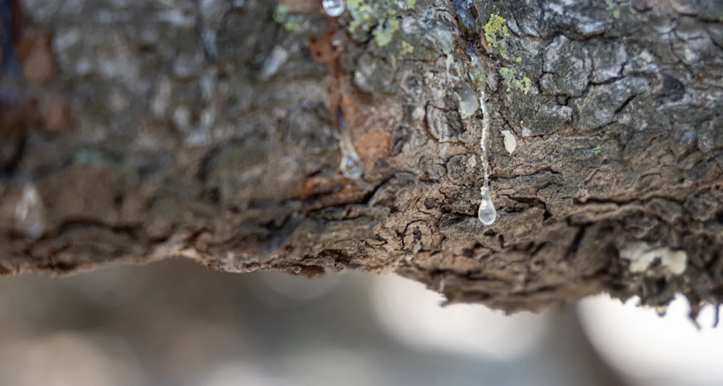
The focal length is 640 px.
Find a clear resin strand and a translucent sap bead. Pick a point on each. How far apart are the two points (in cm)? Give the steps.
Clear resin strand: pixel (480, 83), depth ≈ 18.4 cm
Translucent sap bead: pixel (30, 213), depth ≈ 15.3 cm
Gap in the image plane ≈ 11.9 cm
Depth gap = 18.4 - 15.3 = 3.1 cm
Distance = √(gap in the image plane² + depth gap²) = √(11.9² + 3.1²) = 12.3 cm
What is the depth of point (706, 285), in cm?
24.1
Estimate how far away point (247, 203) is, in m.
0.167
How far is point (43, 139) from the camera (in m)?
0.149
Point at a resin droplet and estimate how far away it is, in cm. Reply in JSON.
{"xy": [347, 151], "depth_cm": 17.2}
